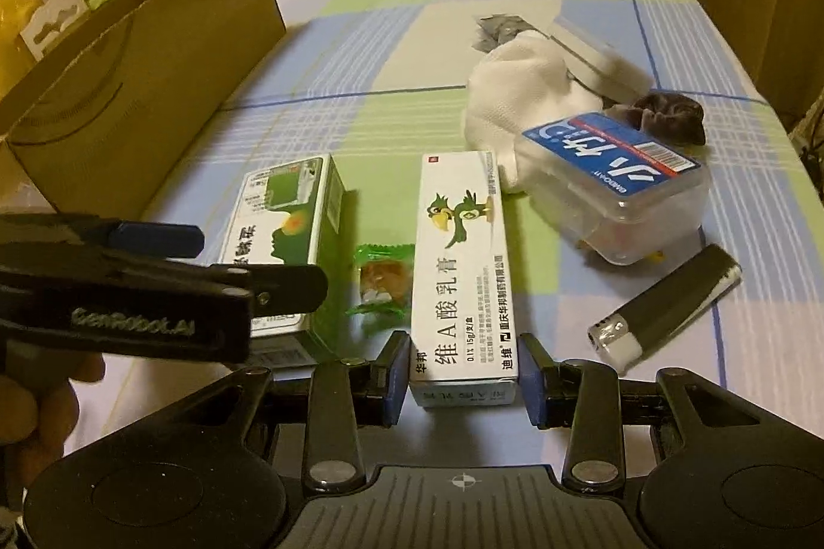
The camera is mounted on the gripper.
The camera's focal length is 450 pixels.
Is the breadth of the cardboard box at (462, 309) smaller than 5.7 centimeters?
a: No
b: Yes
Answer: b: Yes
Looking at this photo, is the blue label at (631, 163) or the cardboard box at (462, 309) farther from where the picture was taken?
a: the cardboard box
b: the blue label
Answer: b: the blue label
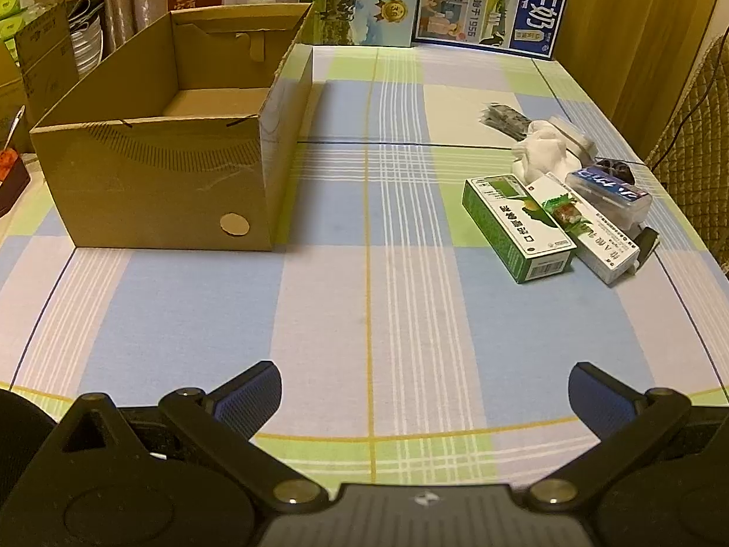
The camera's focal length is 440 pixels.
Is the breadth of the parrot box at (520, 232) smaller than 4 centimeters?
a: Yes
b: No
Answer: b: No
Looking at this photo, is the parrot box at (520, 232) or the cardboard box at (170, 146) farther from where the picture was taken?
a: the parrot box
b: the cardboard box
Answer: a: the parrot box
